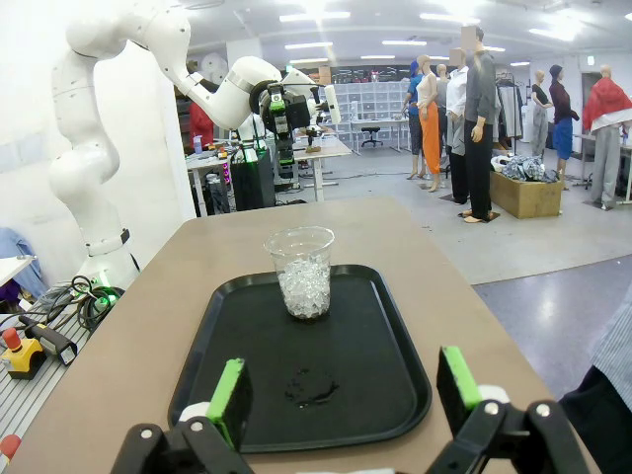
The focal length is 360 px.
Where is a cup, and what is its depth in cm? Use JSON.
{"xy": [308, 269], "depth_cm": 42.7}
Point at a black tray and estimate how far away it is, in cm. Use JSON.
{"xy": [341, 380], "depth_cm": 35.0}
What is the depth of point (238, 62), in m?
0.711
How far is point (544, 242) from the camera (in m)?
2.605
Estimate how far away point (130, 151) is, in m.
1.782
